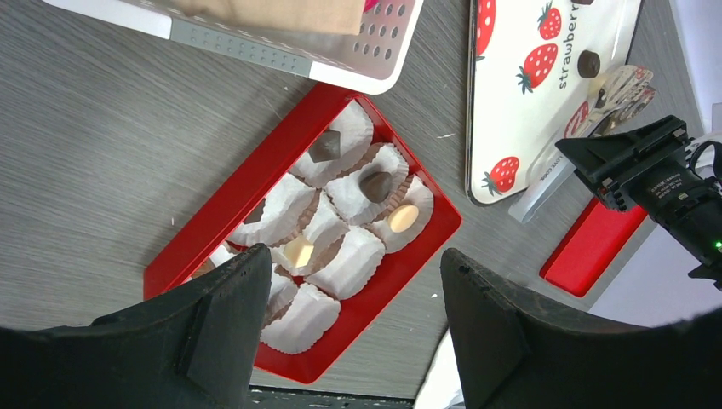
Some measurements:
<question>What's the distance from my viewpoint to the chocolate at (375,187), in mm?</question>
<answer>372 millimetres</answer>
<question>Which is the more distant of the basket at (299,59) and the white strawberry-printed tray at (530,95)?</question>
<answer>the white strawberry-printed tray</answer>
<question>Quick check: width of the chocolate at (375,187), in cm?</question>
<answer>3.2 centimetres</answer>
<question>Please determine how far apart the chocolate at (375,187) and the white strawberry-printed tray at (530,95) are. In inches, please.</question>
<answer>9.1 inches</answer>
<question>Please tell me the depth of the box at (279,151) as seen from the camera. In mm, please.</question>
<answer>290 millimetres</answer>
